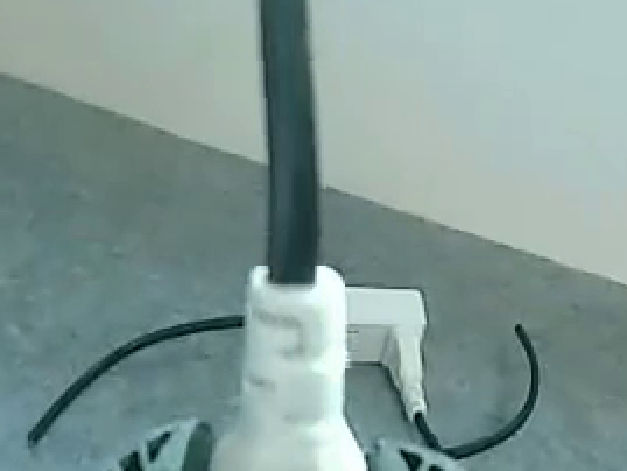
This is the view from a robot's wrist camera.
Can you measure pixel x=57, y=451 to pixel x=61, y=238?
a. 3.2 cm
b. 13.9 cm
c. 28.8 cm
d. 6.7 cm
b.
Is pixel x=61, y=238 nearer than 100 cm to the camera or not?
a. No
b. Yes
b.
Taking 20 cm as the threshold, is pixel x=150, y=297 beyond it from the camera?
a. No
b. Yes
b.
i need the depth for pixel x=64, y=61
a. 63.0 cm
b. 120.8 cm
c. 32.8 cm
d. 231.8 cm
a.
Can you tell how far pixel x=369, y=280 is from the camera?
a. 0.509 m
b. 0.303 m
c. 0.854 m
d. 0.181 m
a.
